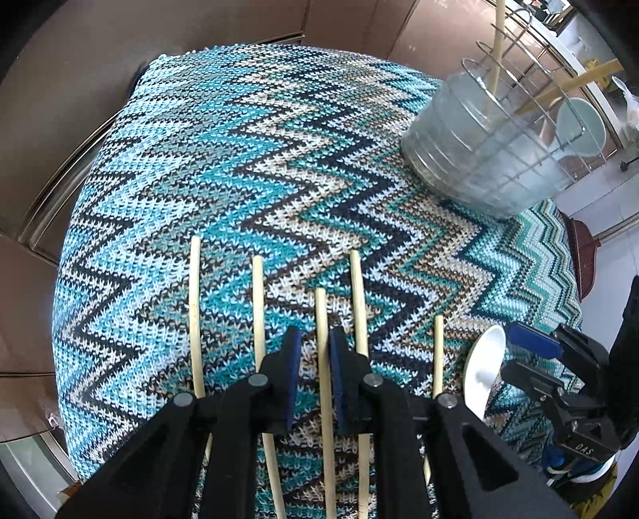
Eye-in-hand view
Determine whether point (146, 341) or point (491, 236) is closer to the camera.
point (146, 341)
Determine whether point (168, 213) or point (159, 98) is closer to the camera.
point (168, 213)
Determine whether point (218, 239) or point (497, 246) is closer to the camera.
point (218, 239)
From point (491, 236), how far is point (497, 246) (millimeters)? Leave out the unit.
11
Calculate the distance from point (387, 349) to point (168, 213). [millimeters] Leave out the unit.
151
